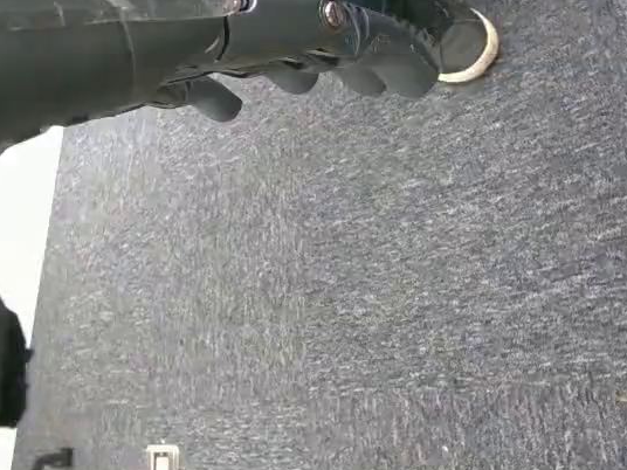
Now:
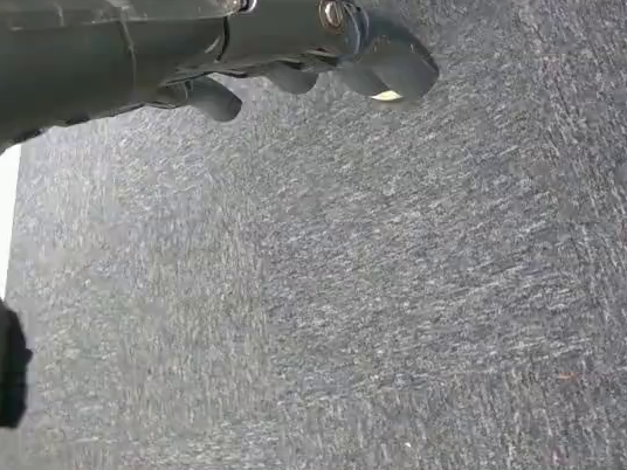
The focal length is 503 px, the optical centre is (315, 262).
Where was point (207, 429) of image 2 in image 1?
[236, 407]
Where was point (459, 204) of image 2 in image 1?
[523, 201]
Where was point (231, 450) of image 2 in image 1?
[258, 431]
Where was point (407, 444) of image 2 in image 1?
[444, 448]
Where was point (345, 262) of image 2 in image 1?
[392, 251]
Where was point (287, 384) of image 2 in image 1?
[321, 370]
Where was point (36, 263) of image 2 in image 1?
[77, 223]
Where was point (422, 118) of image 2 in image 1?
[490, 105]
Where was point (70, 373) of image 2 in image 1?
[104, 335]
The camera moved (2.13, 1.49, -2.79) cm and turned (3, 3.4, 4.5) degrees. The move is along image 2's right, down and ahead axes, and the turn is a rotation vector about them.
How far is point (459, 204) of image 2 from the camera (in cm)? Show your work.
Match in image 1: (523, 201)
Lens distortion: small
Without the rotation = (523, 201) rotated by (-3, -3.4, -4.5) degrees = (484, 214)
Shift in x = 484 − 459 = 25 px
Pixels from centre = 484 − 315 = 169 px
Depth = (focal length × move right − pixels from centre × move ahead) / shift = (503 × 2.13 − 169 × (-2.79)) / 25 = (1071.39 − (-471.51)) / 25 = 1542.9 / 25 = 61.7 cm
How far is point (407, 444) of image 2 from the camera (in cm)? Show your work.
Match in image 1: (444, 448)
Lens distortion: small
Without the rotation = (444, 448) rotated by (-3, -3.4, -4.5) degrees = (430, 466)
Shift in x = 430 − 407 = 23 px
Pixels from centre = 430 − 315 = 115 px
Depth = (focal length × move right − pixels from centre × move ahead) / shift = (503 × 2.13 − 115 × (-2.79)) / 23 = (1071.39 − (-320.85)) / 23 = 1392.24 / 23 = 60.5 cm
